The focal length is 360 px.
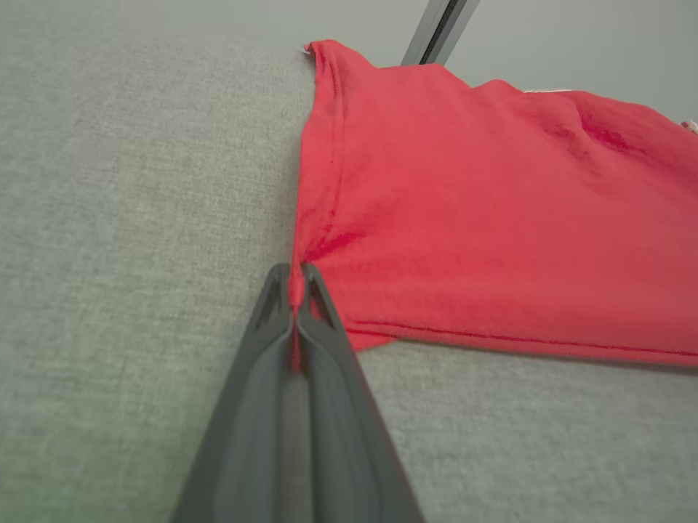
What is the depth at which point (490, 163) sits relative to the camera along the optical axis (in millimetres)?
184

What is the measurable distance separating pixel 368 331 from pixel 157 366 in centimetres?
5.8

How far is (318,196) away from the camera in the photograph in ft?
0.438

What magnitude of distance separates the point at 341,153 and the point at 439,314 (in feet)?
0.263

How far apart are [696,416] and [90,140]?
0.238 m

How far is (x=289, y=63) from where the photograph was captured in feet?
0.749

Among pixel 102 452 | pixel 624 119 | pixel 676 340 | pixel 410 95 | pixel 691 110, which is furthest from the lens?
pixel 691 110

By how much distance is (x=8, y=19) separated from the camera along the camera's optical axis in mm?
168

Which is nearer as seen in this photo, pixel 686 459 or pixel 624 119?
pixel 686 459

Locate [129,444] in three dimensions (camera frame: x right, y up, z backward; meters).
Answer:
(-0.046, -0.039, -0.071)

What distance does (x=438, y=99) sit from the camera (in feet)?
0.703

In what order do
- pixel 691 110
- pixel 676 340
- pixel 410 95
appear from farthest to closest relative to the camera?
pixel 691 110 > pixel 410 95 > pixel 676 340

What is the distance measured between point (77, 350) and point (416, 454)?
86 millimetres

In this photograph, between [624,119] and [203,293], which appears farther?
[624,119]

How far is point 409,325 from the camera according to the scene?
0.370ft

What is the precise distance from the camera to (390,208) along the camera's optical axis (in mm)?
143

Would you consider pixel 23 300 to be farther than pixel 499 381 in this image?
No

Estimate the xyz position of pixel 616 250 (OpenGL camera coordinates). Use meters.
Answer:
(0.114, 0.005, -0.165)

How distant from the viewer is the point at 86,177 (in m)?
0.110

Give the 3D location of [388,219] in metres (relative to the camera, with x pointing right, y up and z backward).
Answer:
(0.015, 0.017, -0.140)

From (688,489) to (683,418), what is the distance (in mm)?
26

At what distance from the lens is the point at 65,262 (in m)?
0.089

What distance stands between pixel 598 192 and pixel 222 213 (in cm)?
18.7
